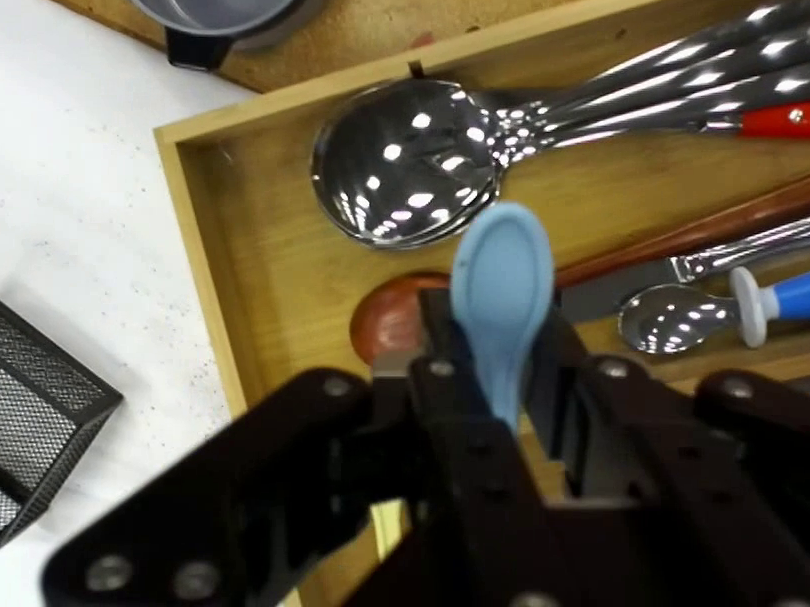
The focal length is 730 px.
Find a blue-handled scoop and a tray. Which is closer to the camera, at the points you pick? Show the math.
Blue-handled scoop: pixel (501, 273), depth ≈ 16.0 cm
Tray: pixel (283, 275), depth ≈ 32.1 cm
Comparison: 16.0 < 32.1
Closer to the camera: blue-handled scoop
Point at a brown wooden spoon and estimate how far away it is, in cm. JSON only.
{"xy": [381, 328], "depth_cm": 30.5}
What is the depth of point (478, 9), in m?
0.421
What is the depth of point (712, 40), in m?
0.278
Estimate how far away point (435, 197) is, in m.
0.282
